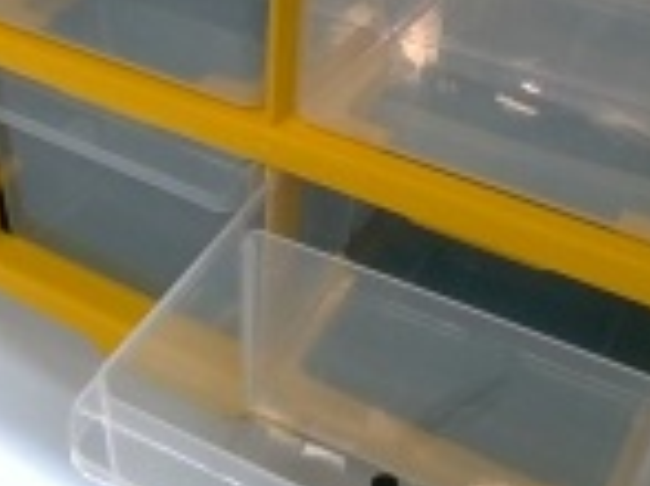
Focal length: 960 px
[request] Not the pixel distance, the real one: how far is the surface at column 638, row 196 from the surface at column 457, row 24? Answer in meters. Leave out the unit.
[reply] 0.057
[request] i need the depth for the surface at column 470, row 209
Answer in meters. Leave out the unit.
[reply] 0.241
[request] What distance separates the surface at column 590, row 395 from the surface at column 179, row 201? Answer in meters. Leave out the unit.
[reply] 0.135
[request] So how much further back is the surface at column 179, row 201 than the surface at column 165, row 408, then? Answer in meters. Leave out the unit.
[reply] 0.057
